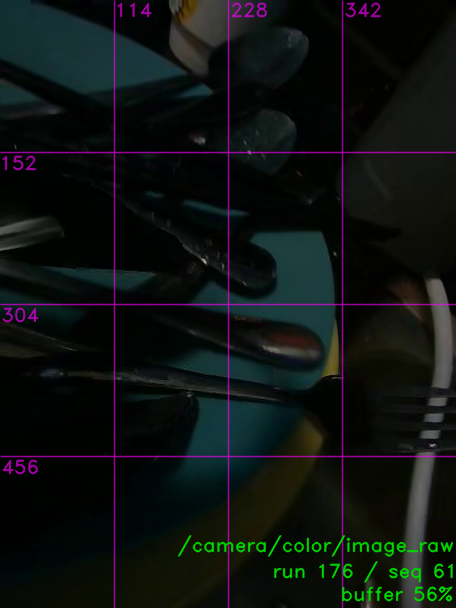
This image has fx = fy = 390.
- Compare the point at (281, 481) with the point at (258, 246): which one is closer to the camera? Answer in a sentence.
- It's the point at (281, 481).
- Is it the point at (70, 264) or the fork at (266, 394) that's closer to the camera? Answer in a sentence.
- The point at (70, 264) is closest.
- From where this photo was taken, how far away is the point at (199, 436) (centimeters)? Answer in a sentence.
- The camera is 9.7cm from the point at (199, 436).
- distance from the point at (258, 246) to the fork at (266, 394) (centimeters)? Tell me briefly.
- 5.0cm
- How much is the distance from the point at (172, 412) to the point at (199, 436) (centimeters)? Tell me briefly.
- Estimated: 1.1cm.
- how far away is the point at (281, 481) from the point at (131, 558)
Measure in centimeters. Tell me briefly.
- Roughly 3.8cm in a straight line.
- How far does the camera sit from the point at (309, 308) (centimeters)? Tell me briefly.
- 13.3cm from the camera.
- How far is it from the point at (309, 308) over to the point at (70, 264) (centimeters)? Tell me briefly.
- About 8.0cm.
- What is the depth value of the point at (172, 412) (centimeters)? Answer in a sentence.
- Its depth is about 9.2cm.
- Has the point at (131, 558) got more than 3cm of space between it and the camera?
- Yes
